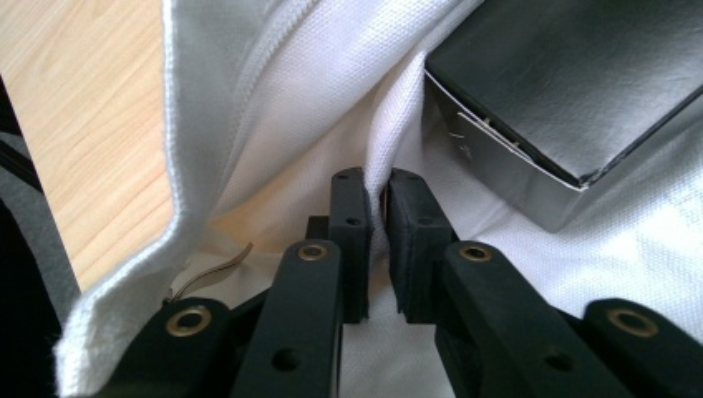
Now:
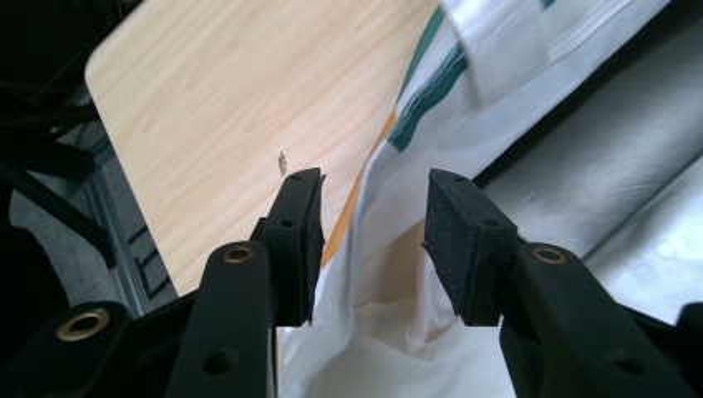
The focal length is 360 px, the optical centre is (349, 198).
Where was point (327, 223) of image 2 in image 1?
hidden
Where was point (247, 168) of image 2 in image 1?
[160, 119]
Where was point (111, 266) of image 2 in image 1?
hidden
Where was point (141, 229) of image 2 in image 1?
hidden
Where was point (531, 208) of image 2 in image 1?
hidden
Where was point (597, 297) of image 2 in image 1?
on the gripper
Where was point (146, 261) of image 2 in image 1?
hidden
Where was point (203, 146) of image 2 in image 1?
[109, 91]
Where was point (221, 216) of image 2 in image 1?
[127, 181]
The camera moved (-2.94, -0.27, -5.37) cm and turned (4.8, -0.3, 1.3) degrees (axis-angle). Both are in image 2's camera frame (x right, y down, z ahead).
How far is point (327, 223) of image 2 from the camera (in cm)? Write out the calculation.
Same point in image 1: hidden, so can't triangulate
Depth ≈ 21.7 cm
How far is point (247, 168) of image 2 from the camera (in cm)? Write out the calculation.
Same point in image 1: (160, 119)
Lens distortion: small
Corrected for the turn = (160, 119) rotated by (-4.8, 0.3, -1.3) degrees = (164, 154)
Parallax in x = 164 - 247 = -83 px
Pixels from centre = 164 - 349 = -185 px
Depth = (focal length × move right - pixels from centre × move ahead) / parallax = (360 × (-2.94) - (-185) × (-5.37)) / (-83) = (-1058.4 - 993.45) / (-83) = -2051.85 / (-83) = 24.7 cm
